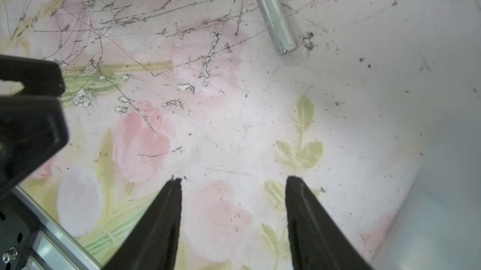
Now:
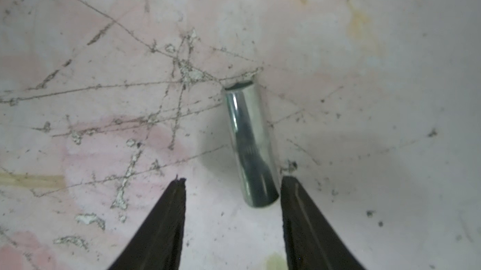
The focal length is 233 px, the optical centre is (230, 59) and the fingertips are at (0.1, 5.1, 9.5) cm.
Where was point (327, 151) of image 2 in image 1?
[331, 23]
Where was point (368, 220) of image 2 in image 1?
[361, 64]
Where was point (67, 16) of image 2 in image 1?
out of view
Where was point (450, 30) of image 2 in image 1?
out of view
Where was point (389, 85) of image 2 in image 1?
out of view
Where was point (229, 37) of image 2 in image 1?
out of view
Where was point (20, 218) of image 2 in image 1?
[142, 92]
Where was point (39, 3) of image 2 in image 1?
out of view
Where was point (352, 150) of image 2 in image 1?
[346, 20]
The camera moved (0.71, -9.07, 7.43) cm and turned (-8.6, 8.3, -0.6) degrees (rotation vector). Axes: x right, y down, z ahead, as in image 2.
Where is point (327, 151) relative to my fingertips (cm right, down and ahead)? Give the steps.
Same point in image 1: (331, 23)
Lens distortion: small
Corrected for the turn = (331, 23) rotated by (8.6, -8.3, 0.6) degrees = (296, -10)
Parallax in y = -10 - 151 = -161 px
Pixels from centre = -10 - 59 = -69 px
Depth = (focal length × move down - pixels from centre × move ahead) / parallax = (233 × (-9.07) - (-69) × 7.43) / (-161) = (-2113.31 - (-512.67)) / (-161) = -1600.64 / (-161) = 9.9 cm
Right of the camera ≈ 4.2 cm
Down from the camera ≈ 3.7 cm
From the fingertips = (right, down, depth) - fingertips = (4.2, 3.7, 9.9) - (0.1, 5.1, 9.5) = (4.1, -1.4, 0.4) cm
Is that point where the fingertips would close? maybe
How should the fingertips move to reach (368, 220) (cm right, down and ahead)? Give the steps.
Same point in image 1: (361, 64)
Lens distortion: small
Corrected for the turn = (361, 64) rotated by (8.6, -8.3, 0.6) degrees = (321, 31)
Parallax in y = 31 - 220 = -189 px
Pixels from centre = 31 - 59 = -28 px
Depth = (focal length × move down - pixels from centre × move ahead) / parallax = (233 × (-9.07) - (-28) × 7.43) / (-189) = (-2113.31 - (-208.04)) / (-189) = -1905.27 / (-189) = 10.1 cm
Right of the camera ≈ 6.0 cm
Down from the camera ≈ 6.6 cm
From the fingertips = (right, down, depth) - fingertips = (6.0, 6.6, 10.1) - (0.1, 5.1, 9.5) = (5.9, 1.5, 0.6) cm
Is that point where the fingertips would close? no
